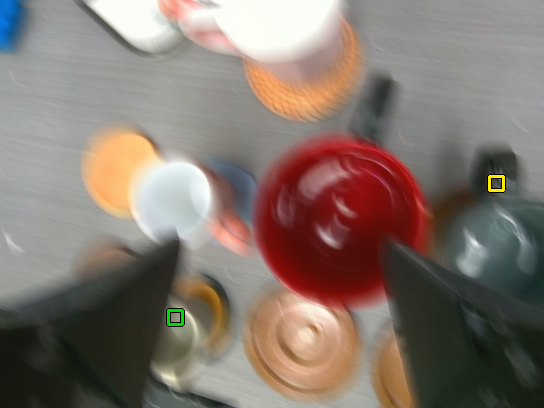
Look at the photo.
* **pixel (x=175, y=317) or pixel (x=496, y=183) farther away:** Pixel (x=175, y=317).
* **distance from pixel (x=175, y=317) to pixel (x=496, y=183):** 30.3 centimetres.
